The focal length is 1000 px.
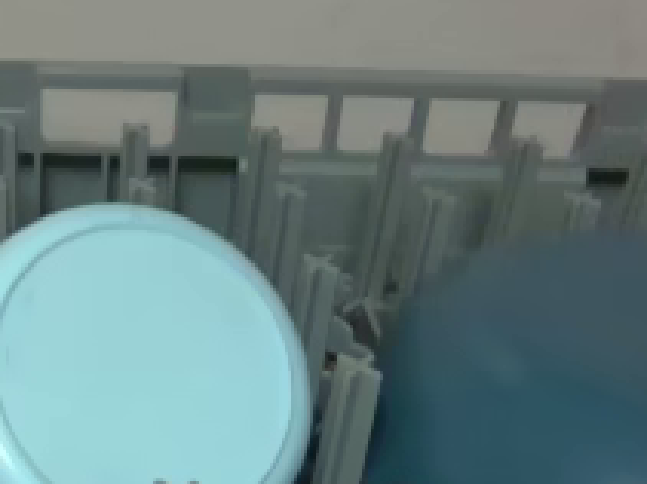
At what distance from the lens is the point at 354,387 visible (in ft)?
0.891

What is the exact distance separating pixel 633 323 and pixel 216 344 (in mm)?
116

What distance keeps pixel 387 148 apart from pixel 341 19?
14.8cm

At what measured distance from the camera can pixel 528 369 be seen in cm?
27.6

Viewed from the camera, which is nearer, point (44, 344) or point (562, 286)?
point (44, 344)

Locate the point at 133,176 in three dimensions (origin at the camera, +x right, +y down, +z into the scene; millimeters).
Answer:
(-88, -31, 458)

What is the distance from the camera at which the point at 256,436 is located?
252 mm

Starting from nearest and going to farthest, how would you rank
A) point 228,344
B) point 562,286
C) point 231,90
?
1. point 228,344
2. point 562,286
3. point 231,90

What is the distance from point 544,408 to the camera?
26.5 centimetres

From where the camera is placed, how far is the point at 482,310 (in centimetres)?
30.2

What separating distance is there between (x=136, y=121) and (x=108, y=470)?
259 millimetres

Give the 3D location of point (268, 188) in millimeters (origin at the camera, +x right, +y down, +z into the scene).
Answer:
(-27, -25, 470)

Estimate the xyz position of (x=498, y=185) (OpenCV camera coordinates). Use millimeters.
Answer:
(76, -26, 494)

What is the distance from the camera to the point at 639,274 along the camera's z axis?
1.079ft

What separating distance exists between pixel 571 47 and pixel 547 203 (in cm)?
16.3

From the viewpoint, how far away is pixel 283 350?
27.1 cm

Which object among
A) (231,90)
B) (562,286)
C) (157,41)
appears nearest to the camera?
(562,286)

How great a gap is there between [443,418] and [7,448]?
0.114 m

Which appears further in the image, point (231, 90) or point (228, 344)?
point (231, 90)

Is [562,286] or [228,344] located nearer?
[228,344]

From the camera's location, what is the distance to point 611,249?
343 millimetres

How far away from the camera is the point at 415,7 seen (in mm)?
603

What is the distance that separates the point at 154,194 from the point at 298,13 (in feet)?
0.644
